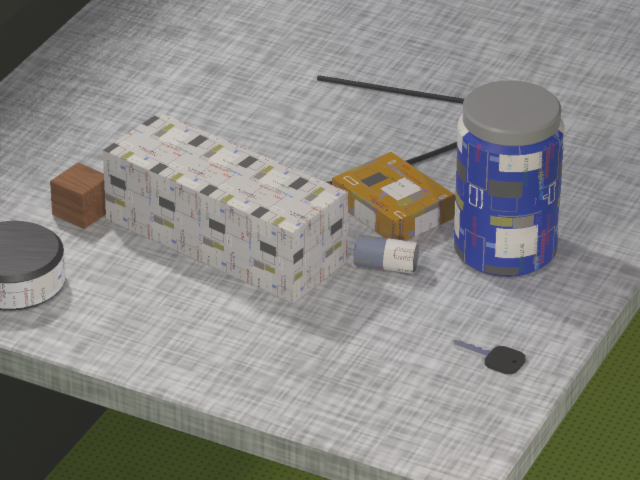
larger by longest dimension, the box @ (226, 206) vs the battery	the box
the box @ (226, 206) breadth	0.10 metres
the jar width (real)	0.08 metres
